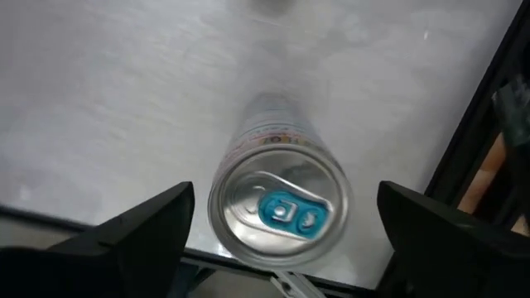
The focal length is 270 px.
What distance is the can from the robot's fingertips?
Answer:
1.8 centimeters.
